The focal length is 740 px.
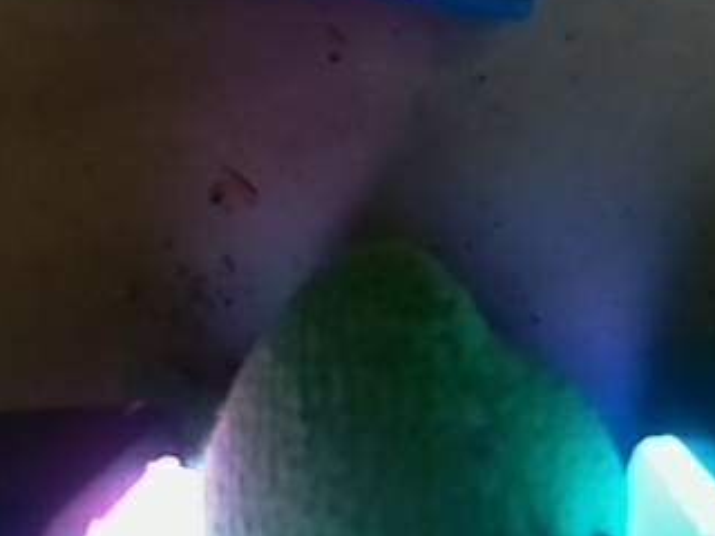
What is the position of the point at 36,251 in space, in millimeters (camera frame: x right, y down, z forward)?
(-29, -1, 66)

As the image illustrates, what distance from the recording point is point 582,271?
6.0 centimetres

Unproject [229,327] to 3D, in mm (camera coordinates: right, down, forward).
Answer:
(-12, 5, 67)

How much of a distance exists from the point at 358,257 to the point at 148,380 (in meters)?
0.024

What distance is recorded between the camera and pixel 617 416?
0.209 ft

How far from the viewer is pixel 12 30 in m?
0.059

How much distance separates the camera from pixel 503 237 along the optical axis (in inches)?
2.37

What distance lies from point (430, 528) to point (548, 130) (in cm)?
3.2

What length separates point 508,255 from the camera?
0.199 ft

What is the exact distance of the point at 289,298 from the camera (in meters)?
0.066

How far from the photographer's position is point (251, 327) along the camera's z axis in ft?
0.220

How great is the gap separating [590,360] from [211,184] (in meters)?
0.036

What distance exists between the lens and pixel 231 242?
0.211 feet

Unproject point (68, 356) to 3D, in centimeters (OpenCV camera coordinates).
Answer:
(-2.7, 0.8, 7.0)

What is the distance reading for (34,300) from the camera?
6.8 cm
